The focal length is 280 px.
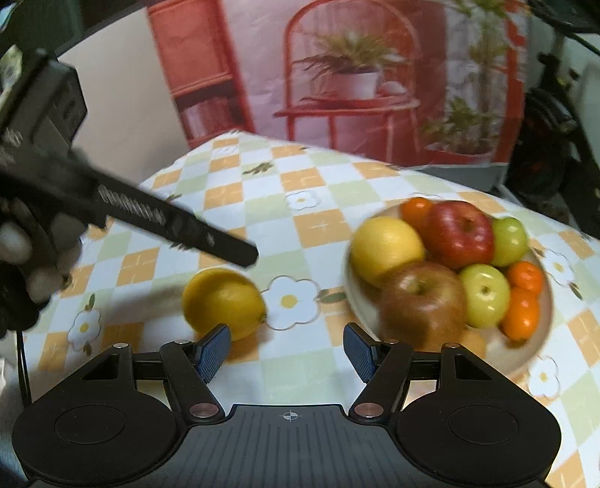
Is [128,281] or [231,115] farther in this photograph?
[231,115]

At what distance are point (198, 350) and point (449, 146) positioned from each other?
3.512 feet

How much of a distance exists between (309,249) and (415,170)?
83.6cm

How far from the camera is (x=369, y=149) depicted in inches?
33.32

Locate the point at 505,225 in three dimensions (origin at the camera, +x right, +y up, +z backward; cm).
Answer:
(19.9, 3.4, -19.7)

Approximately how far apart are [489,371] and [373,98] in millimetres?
869

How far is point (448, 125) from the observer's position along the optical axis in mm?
776

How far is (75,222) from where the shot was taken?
0.133m

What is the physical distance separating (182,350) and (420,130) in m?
0.983

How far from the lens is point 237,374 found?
7.88 inches

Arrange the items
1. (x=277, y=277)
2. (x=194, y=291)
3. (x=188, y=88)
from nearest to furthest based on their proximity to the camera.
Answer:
(x=194, y=291) < (x=277, y=277) < (x=188, y=88)

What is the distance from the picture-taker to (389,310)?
16.4 cm

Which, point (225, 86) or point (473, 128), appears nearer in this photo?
point (225, 86)

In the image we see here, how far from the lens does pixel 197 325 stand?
18.7 centimetres

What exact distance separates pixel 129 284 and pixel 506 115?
1251mm

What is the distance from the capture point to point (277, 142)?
0.492 m

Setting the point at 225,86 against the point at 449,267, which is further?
the point at 225,86

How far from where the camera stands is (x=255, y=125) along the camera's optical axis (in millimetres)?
760

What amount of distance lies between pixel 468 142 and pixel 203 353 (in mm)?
1122

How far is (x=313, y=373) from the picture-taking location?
0.631 feet

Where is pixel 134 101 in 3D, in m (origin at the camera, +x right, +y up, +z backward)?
(-0.626, 0.664, -0.888)

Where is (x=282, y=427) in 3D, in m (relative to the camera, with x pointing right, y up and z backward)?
(-0.001, -0.035, -0.053)

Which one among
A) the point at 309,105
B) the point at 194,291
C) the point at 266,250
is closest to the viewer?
the point at 194,291
